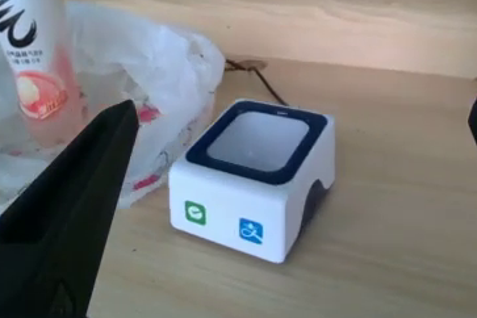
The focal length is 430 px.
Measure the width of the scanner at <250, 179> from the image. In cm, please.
11.0

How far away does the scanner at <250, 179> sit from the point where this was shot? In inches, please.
11.8

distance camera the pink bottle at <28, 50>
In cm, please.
40.7

